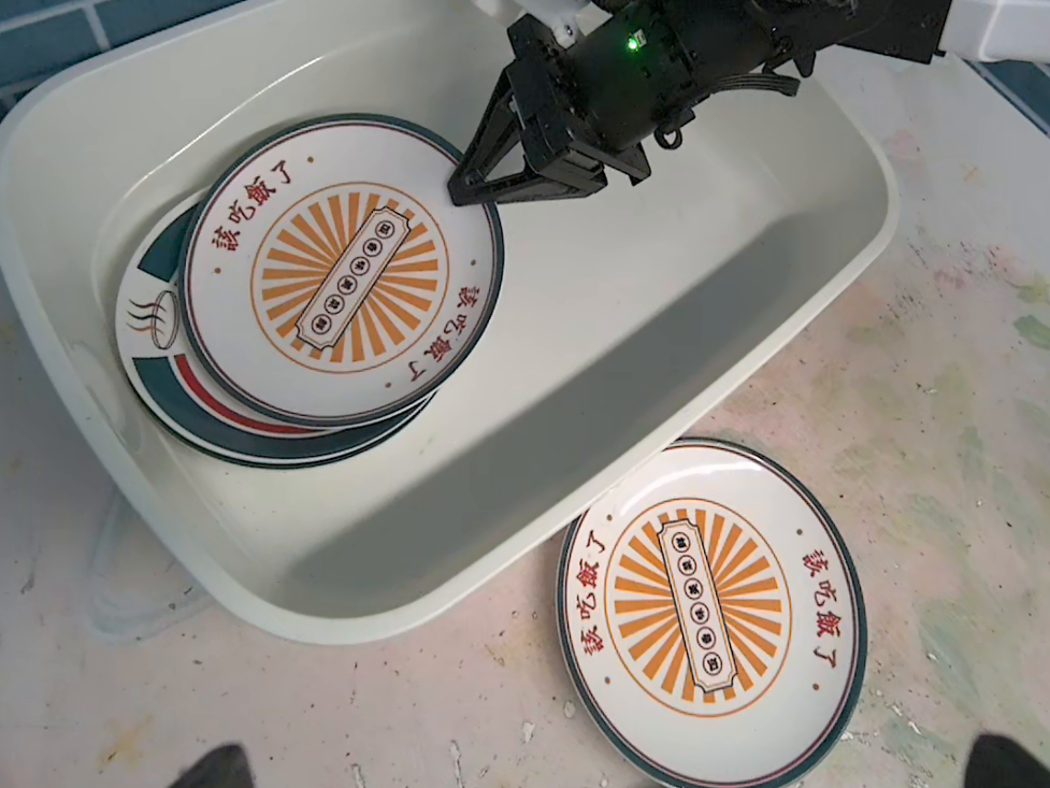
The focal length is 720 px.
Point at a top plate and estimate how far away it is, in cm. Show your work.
Position in the image: (343, 274)
Endpoints: (259, 147), (422, 398)
Span in the image = √((422 - 259)² + (398 - 147)²) = 299 px
Real span ≈ 17.1 cm
Distance = focal length × real span / span in the image = 720 × 17.1 / 299 = 41.2 cm
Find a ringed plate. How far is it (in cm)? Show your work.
Position in the image: (715, 636)
Endpoints: (597, 720), (834, 526)
Span in the image = √((834 - 597)² + (720 - 526)²) = 306 px
Real span ≈ 17.7 cm
Distance = focal length × real span / span in the image = 720 × 17.7 / 306 = 41.6 cm
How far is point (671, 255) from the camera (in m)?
0.514
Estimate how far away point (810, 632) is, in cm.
42.1
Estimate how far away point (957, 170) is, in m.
0.637
